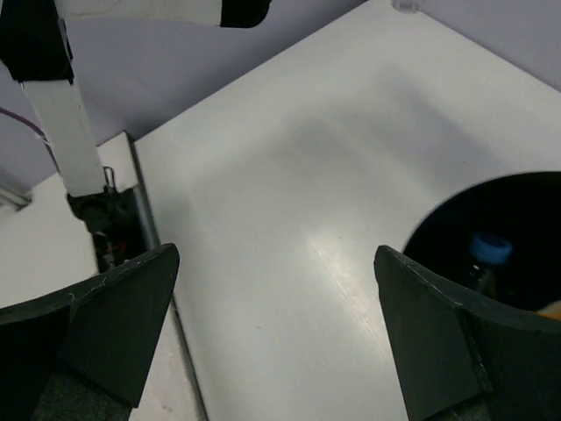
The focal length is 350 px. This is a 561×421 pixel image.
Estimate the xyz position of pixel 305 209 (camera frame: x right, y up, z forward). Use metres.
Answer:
(0.029, -0.002, 0.575)

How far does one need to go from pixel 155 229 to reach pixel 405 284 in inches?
24.51

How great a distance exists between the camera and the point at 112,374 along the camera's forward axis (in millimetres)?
97

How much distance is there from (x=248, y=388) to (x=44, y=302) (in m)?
0.436

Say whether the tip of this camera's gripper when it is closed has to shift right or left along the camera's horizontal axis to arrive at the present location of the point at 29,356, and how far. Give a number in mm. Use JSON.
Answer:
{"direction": "left", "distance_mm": 45}

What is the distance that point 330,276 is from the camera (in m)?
0.504

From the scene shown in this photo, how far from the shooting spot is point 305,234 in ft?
1.808

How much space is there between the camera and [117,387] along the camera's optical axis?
0.099 meters

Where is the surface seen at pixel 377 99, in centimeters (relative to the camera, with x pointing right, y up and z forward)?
(16.8, 20.4, 64.7)

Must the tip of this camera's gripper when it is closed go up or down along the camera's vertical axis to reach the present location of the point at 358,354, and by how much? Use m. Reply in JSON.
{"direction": "down", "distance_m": 0.169}

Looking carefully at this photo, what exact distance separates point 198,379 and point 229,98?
0.581 metres

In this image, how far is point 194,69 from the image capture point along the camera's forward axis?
807mm

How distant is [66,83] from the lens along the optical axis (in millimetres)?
407

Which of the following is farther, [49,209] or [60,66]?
[49,209]

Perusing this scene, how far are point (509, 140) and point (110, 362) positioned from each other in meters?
0.594

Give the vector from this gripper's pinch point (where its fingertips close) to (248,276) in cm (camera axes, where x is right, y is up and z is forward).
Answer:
(-5.7, -9.0, 39.7)

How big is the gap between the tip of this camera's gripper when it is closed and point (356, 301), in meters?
0.357

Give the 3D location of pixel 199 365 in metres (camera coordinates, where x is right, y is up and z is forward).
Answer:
(-0.129, -0.229, 0.498)

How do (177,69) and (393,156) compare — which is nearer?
(393,156)

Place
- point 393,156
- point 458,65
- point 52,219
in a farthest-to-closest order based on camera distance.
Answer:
point 52,219 > point 458,65 > point 393,156

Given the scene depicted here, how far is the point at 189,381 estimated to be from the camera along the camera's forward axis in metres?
0.486

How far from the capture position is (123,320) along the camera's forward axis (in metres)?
0.103

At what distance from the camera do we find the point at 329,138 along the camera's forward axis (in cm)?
63.6

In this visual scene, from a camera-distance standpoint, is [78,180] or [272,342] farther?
[78,180]

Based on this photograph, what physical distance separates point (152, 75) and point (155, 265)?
0.772m

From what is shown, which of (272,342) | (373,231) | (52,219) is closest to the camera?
(272,342)

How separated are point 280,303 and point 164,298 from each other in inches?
15.25
